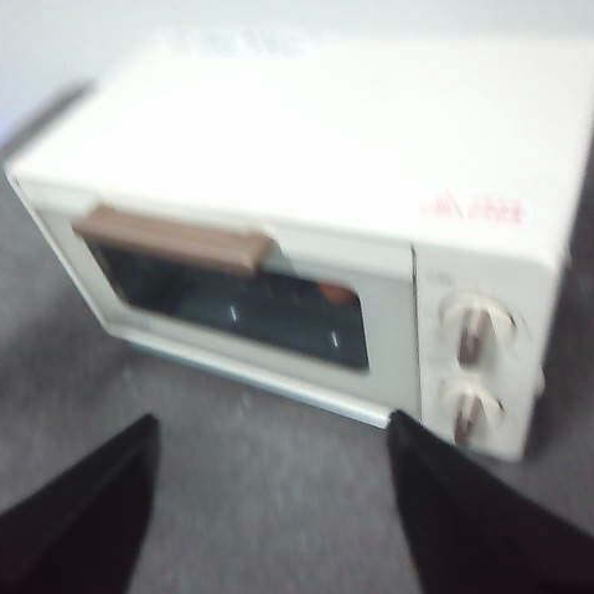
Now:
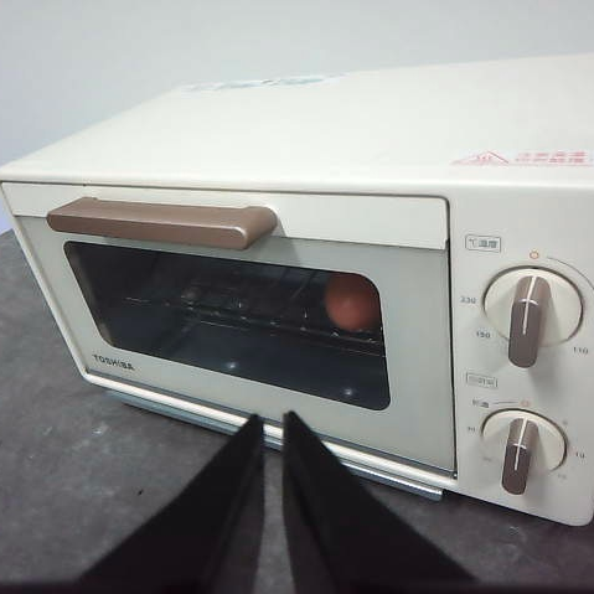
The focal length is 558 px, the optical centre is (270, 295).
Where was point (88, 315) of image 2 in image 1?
[107, 286]
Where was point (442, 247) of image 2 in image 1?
[409, 280]
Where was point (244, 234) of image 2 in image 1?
[250, 266]
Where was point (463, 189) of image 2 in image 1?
[425, 244]
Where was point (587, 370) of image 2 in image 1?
[517, 367]
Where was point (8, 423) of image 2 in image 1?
[42, 368]
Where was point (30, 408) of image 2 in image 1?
[59, 353]
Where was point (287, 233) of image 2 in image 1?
[284, 255]
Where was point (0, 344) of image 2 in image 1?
[18, 287]
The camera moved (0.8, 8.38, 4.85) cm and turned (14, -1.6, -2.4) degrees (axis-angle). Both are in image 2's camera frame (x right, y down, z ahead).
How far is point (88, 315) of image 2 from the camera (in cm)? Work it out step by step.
Same point in image 1: (107, 286)
Lens distortion: small
With the camera's turn undone = (107, 286) rotated by (-14, 1.6, 2.4) degrees = (118, 417)
Shift in y = 417 - 315 = 102 px
Pixels from centre = 417 - 295 = 122 px
Depth = (focal length · move down - pixels from centre · move ahead) / shift = (558 · 8.38 - 122 · 4.85) / 102 = (4676.04 - 591.7) / 102 = 4084.34 / 102 = 40.0 cm
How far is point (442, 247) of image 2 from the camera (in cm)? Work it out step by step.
Same point in image 1: (409, 280)
Lens distortion: small
With the camera's turn undone = (409, 280) rotated by (-14, 1.6, 2.4) degrees = (427, 425)
Shift in y = 425 - 247 = 178 px
Pixels from centre = 425 - 295 = 130 px
Depth = (focal length · move down - pixels from centre · move ahead) / shift = (558 · 8.38 - 130 · 4.85) / 178 = (4676.04 - 630.5) / 178 = 4045.54 / 178 = 22.7 cm
